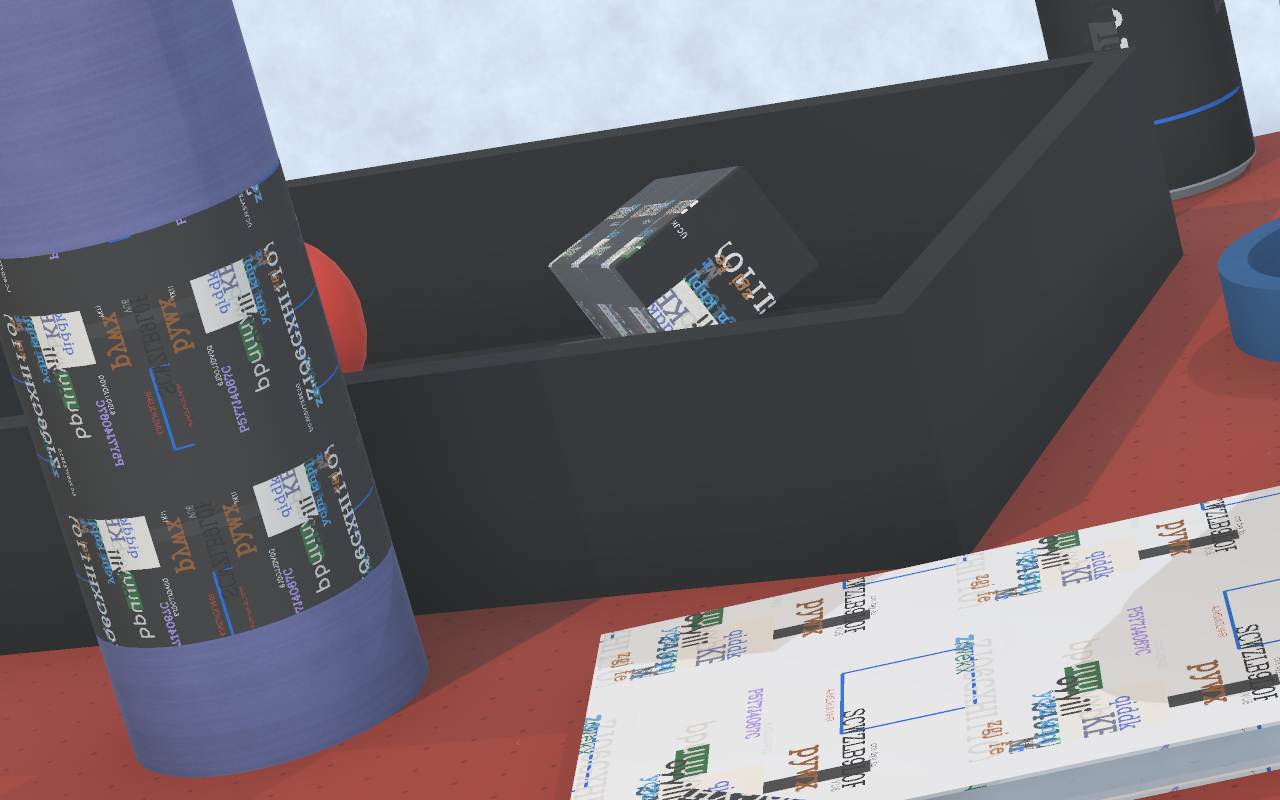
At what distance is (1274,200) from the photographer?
1275 millimetres

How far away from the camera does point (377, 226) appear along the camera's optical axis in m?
1.34

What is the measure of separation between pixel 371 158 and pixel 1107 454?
9.941 ft

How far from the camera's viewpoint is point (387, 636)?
102.0cm

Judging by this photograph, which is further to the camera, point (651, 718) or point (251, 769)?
point (251, 769)

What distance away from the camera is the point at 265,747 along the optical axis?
100.4 centimetres

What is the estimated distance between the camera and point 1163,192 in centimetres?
122.8

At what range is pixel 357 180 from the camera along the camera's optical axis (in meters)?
1.34

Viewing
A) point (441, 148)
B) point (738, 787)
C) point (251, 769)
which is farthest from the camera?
point (441, 148)

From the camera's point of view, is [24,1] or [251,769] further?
[251,769]

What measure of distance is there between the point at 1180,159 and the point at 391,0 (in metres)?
2.76

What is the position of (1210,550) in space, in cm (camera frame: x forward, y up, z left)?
(94.7, -3.9, -14.9)

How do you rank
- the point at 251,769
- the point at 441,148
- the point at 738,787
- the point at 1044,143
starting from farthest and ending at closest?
1. the point at 441,148
2. the point at 1044,143
3. the point at 251,769
4. the point at 738,787

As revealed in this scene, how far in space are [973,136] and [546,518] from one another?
0.847ft

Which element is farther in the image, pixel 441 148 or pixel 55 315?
pixel 441 148

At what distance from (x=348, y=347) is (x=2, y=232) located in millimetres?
307

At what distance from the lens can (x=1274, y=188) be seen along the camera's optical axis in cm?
128.9

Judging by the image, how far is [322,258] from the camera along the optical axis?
1.28 meters

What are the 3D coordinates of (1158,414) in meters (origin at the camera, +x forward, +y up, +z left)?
(1.094, -0.004, -0.156)

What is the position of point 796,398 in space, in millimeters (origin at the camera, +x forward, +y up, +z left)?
(1019, 0, -44)

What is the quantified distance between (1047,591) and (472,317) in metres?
0.43

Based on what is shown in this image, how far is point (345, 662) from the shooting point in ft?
3.31

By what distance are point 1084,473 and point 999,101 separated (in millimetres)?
210
